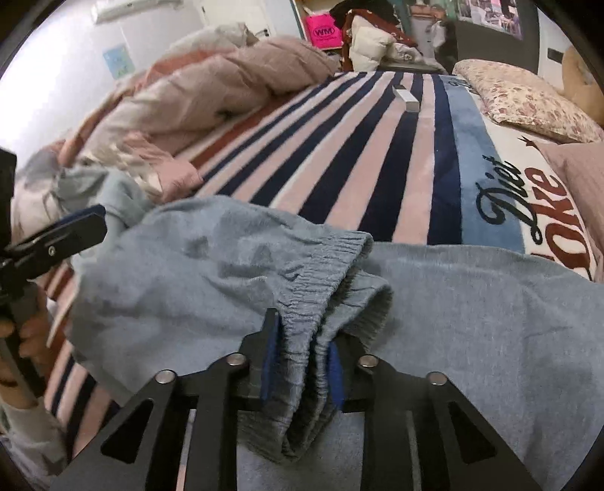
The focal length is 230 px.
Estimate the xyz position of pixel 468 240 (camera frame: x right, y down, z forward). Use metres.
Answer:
(0.146, -0.013, 0.157)

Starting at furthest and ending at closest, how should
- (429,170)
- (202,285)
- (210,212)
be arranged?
1. (429,170)
2. (210,212)
3. (202,285)

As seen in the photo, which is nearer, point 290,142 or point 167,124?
point 290,142

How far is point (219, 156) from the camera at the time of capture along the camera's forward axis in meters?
0.39

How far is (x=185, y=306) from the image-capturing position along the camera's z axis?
5.70 inches

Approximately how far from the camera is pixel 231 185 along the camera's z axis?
1.015ft

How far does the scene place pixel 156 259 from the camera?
0.528 feet

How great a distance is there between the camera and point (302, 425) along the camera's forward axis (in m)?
0.09

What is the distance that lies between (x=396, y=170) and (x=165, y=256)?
0.25 meters

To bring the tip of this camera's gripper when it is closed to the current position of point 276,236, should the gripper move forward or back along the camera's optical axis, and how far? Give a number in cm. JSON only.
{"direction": "forward", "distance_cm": 3.6}

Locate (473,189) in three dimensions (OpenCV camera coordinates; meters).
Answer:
(0.190, -0.072, 0.188)

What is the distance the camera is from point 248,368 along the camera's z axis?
0.07m

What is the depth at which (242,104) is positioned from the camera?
1.650ft

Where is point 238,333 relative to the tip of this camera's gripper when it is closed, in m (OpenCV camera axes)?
(-0.036, 0.011, 0.003)

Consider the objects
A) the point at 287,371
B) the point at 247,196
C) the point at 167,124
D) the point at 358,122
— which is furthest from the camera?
the point at 167,124

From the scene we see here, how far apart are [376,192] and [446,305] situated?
136mm

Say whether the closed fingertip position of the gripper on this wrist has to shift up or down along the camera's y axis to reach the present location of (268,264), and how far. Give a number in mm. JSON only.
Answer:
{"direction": "up", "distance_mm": 31}

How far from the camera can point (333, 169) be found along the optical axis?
0.27 m

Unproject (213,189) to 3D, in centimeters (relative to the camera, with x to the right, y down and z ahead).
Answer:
(-12.2, -9.7, 31.5)

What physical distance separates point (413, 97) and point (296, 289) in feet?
1.56

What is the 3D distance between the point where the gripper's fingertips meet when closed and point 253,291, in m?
0.03

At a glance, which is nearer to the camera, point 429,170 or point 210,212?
point 210,212

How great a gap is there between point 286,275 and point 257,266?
23mm

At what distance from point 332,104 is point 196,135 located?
13.56 inches

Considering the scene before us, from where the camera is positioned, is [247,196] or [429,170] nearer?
[429,170]

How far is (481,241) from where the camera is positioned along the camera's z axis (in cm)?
15.2

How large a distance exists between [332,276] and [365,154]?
21.8cm
